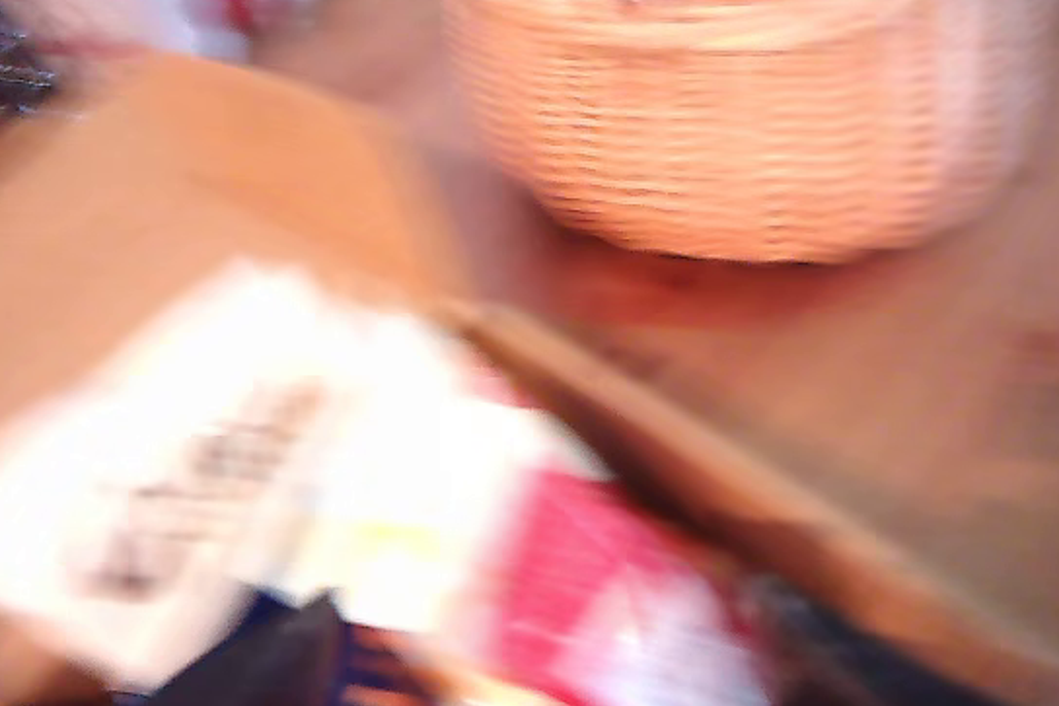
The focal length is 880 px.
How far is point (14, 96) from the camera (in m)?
0.50
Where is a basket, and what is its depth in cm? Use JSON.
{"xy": [838, 123], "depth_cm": 29.7}
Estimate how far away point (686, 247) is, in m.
0.36
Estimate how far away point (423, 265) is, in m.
0.32
